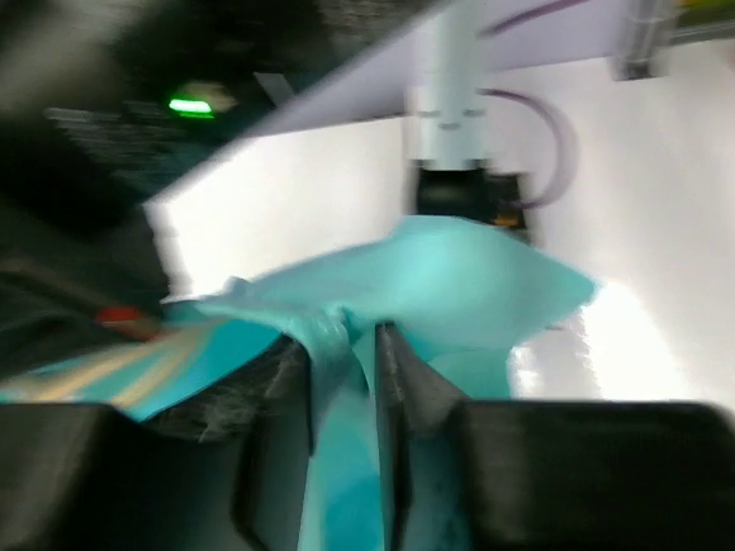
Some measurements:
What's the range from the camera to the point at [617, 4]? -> ~24.4 inches
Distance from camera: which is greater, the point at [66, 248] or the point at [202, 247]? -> the point at [202, 247]
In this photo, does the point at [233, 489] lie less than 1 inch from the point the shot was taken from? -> no
